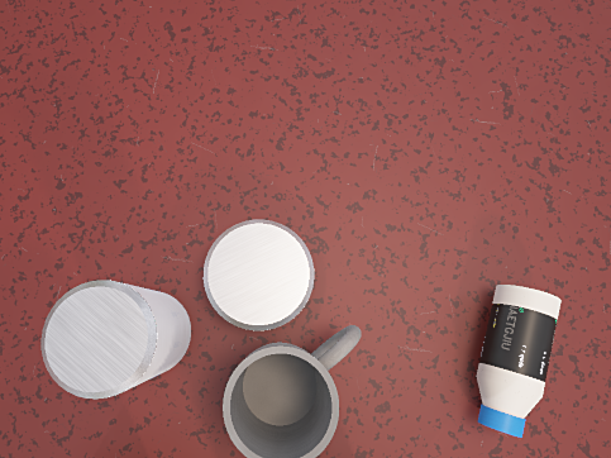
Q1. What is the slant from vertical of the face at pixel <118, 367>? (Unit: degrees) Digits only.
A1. 90

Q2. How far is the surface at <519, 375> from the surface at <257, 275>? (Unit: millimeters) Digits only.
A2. 199

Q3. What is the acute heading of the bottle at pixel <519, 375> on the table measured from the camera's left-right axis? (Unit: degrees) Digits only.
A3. 73

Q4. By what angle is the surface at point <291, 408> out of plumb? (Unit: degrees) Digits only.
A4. 90

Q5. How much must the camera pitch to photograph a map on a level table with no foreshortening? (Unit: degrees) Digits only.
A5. 11

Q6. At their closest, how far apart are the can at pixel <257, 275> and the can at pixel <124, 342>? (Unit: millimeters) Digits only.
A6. 23

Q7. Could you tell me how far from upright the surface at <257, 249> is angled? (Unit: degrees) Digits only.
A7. 90

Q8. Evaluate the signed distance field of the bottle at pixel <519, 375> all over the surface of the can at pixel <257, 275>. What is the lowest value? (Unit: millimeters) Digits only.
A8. 137

